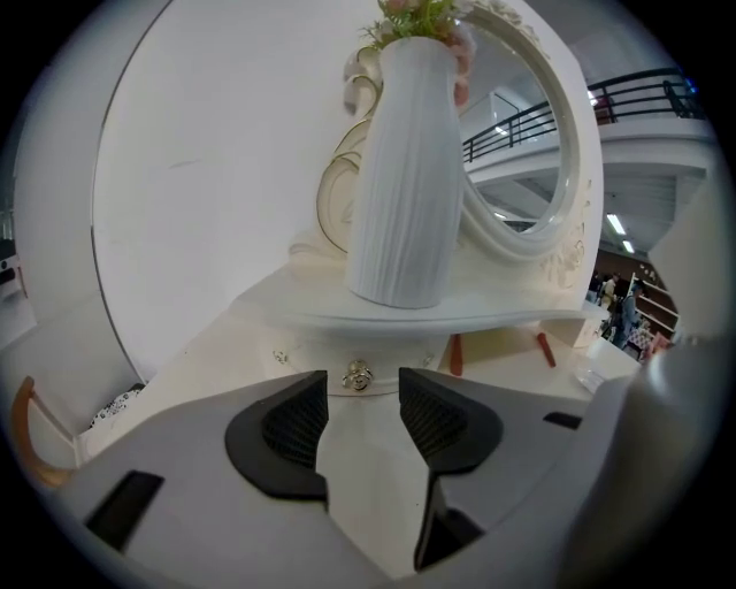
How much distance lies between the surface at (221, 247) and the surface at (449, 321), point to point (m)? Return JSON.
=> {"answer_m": 0.31}
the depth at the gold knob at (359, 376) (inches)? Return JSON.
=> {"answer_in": 5}
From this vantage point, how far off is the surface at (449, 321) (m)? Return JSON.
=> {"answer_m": 0.12}
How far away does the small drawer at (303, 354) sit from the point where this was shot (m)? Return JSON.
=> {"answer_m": 0.13}
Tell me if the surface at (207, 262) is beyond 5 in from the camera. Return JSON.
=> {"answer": true}
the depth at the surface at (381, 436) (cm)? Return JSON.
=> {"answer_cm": 11}
